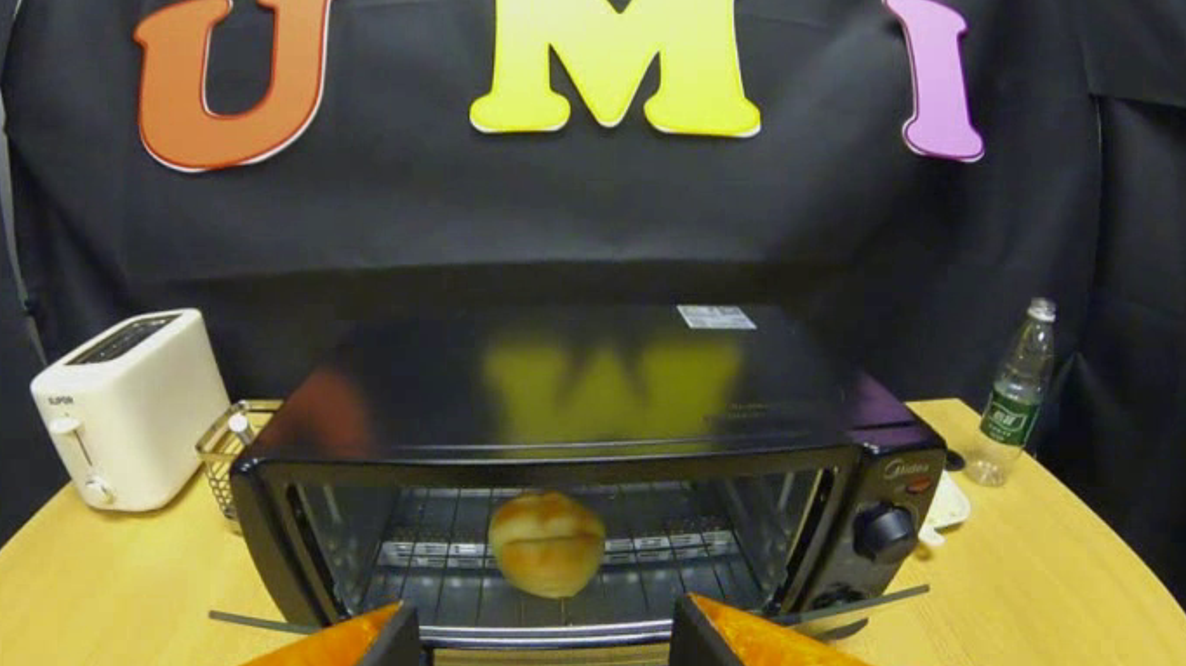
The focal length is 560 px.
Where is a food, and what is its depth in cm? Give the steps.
Position in the image: (546, 529)
Opposite edges: (489, 529), (602, 558)
Size in pixels = √((602 − 489)² + (558 − 529)²) = 117 px
Real size ≈ 6.7 cm
Depth = focal length × real size / size in pixels = 560 × 6.7 / 117 = 32.1 cm
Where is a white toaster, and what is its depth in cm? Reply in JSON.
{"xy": [129, 399], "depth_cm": 37.5}
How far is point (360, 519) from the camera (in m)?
0.301
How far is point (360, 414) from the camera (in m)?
0.238
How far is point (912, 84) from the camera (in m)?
0.520
